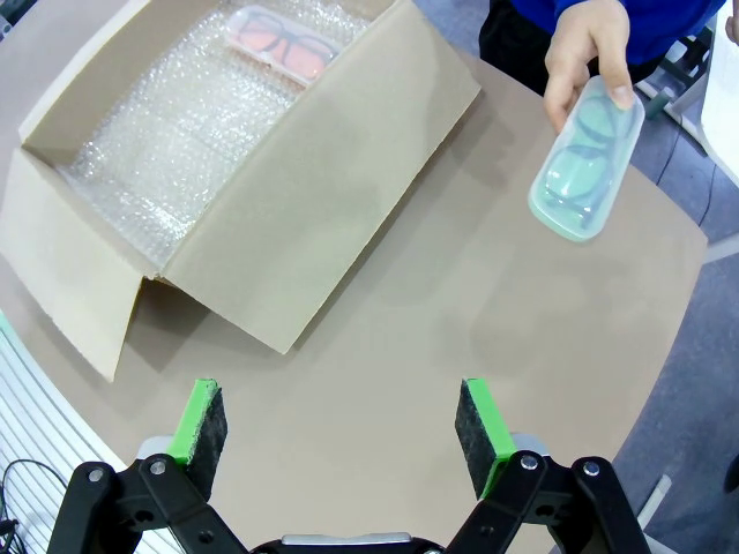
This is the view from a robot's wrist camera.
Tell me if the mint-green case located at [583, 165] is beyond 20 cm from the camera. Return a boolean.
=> true
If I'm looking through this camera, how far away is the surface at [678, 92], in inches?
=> I'd say 54.4 in.
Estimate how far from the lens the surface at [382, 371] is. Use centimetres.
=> About 37.1 cm from the camera.
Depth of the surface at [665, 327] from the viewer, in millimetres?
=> That's 375 mm.
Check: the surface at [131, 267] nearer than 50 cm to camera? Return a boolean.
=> true
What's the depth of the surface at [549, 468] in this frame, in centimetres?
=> 9.3 cm or so.
